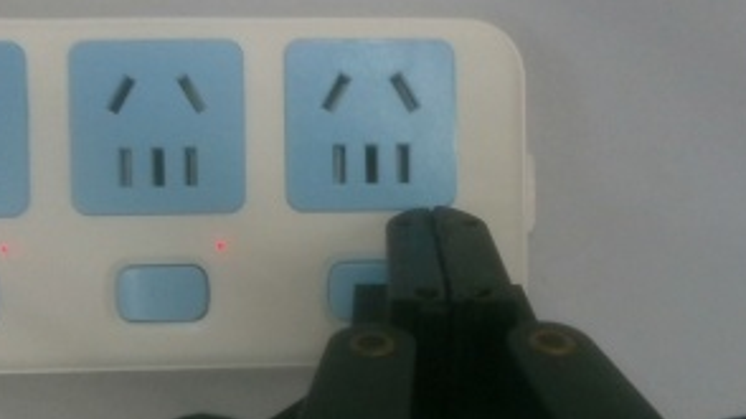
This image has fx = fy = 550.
Input: What's your best estimate of how long the blue switch is? A rough figure will do.
Output: 2 cm
Input: Give me the width of the socket, please. A rough figure will do.
Output: 3 cm
Input: What depth would a depth sensor at the camera report for the socket? A rough figure will do.
Output: 11 cm
Input: The blue switch — how wide is it in reality? A rough figure will do.
Output: 1 cm
